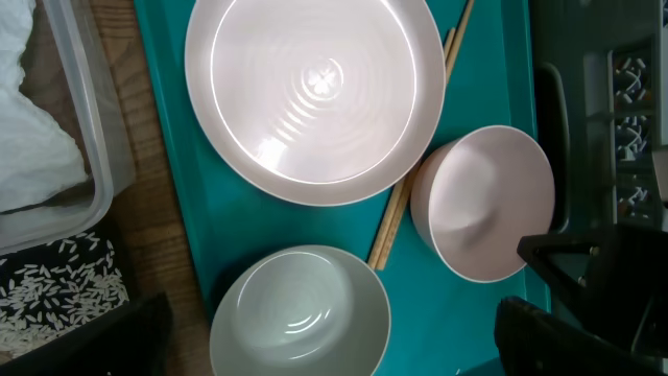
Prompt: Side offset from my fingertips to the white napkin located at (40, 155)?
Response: 17.6cm left

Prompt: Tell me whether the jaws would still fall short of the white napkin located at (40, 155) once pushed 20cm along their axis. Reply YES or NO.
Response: NO

